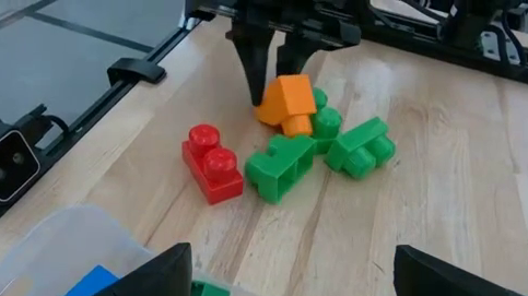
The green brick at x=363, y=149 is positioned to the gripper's right.
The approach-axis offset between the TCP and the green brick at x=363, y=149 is 22.3 centimetres.
